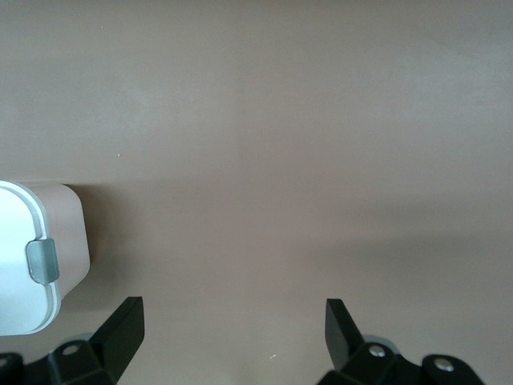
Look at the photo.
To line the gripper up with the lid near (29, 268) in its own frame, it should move 31 cm to the left and 8 cm down.
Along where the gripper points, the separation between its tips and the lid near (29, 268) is 27 cm.
